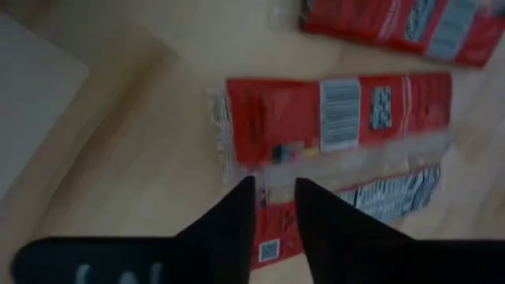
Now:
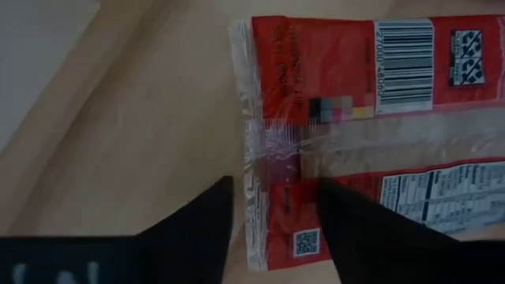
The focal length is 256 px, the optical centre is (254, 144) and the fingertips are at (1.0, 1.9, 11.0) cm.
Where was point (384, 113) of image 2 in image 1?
[327, 151]
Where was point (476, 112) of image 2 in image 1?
[386, 146]
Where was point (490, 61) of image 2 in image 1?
[396, 110]
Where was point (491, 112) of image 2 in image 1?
[396, 145]
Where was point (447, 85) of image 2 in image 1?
[368, 128]
